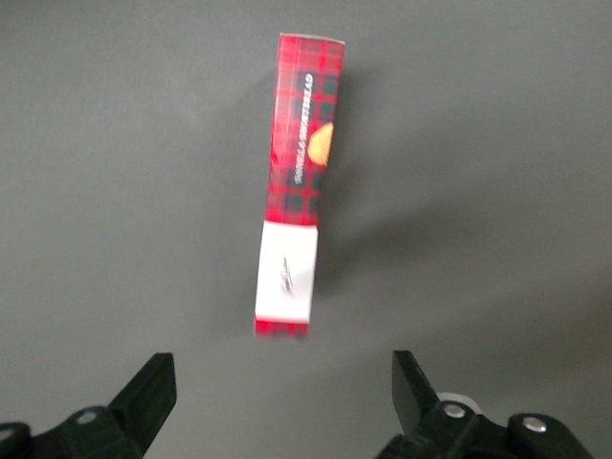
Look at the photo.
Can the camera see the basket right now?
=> No.
